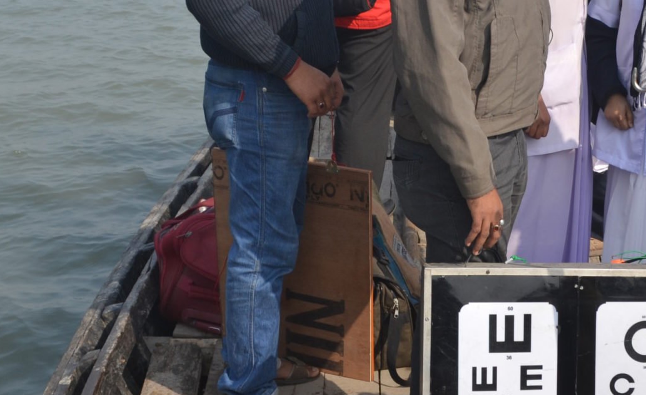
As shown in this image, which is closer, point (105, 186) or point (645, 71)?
point (645, 71)

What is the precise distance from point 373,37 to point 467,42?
1609mm

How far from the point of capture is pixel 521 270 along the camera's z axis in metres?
2.97

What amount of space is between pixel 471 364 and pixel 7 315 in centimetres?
568

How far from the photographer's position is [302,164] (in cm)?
377

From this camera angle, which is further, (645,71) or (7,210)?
(7,210)

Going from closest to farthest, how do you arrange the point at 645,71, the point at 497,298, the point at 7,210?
the point at 497,298, the point at 645,71, the point at 7,210

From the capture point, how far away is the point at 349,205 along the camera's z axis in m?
3.99

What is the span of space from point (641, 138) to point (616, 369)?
106 centimetres

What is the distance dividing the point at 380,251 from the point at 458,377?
119cm

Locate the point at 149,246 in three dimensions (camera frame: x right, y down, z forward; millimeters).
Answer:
(-817, 233, 5680)

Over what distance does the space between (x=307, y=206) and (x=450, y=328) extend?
1169 mm

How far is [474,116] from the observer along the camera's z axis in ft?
10.2

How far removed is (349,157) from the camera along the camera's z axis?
4998mm

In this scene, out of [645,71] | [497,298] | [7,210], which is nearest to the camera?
[497,298]

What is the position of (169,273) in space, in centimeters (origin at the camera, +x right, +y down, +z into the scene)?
(-62, 31, 489)

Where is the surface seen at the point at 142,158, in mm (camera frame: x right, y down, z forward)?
(-1801, -399, 11989)

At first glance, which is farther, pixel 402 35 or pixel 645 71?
pixel 645 71

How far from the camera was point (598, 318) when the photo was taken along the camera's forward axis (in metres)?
2.96

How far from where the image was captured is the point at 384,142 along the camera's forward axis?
200 inches

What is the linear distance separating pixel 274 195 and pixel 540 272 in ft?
3.48

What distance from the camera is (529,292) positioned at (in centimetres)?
297

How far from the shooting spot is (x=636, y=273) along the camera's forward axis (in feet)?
9.63
